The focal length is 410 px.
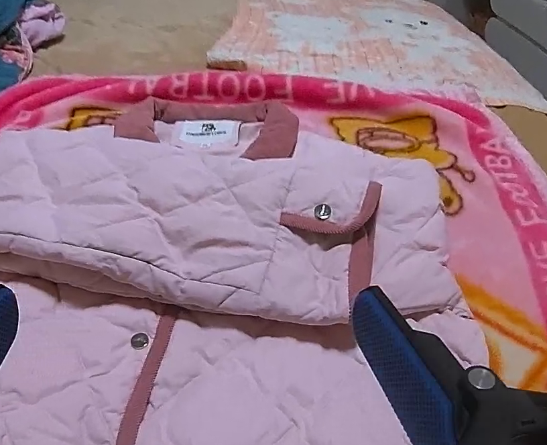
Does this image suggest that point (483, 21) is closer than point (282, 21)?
No

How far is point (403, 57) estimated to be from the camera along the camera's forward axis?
0.857m

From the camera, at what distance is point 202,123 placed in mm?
540

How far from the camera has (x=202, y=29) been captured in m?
0.970

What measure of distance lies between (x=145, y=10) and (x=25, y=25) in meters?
0.421

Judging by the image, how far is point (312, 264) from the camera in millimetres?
321

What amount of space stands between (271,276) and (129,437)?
154mm

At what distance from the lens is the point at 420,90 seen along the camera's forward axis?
69.3 cm

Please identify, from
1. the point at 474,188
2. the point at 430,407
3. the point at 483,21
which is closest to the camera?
the point at 430,407

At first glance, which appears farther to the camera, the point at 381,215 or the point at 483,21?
the point at 483,21

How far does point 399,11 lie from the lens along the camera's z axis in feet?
3.999

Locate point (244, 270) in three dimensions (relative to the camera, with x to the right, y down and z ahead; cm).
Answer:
(-2.1, 3.6, 31.0)

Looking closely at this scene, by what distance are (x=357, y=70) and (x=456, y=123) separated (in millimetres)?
273

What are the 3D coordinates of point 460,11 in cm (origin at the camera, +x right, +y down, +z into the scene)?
(141.5, -141.5, 244.7)

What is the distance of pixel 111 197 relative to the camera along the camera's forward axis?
0.334 metres

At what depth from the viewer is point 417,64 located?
0.824 meters

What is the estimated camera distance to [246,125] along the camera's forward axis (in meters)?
0.535

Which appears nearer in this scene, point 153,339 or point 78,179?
point 153,339

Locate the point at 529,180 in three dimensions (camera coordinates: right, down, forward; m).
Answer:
(0.378, -0.047, 0.512)

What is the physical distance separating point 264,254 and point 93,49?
807 mm

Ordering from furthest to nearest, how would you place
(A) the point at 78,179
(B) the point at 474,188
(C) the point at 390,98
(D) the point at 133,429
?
1. (C) the point at 390,98
2. (B) the point at 474,188
3. (A) the point at 78,179
4. (D) the point at 133,429

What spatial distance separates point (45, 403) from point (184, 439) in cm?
10.0

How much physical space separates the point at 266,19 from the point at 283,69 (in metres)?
0.379
